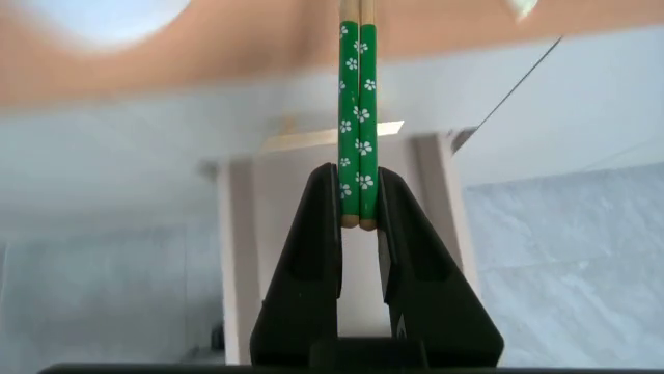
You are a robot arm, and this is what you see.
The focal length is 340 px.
Looking at pixel (462,258) and pixel (613,298), the one further back is pixel (613,298).
Pixel (462,258) lies at a distance from pixel (613,298) of about 77.2 centimeters.
The camera sees pixel (227,47) at a depth of 26.3 centimeters.
Relative to the camera, pixel (498,18) sits at a depth of 26.1 centimeters.
Pixel (554,318) sits 92.1 centimeters from the camera.
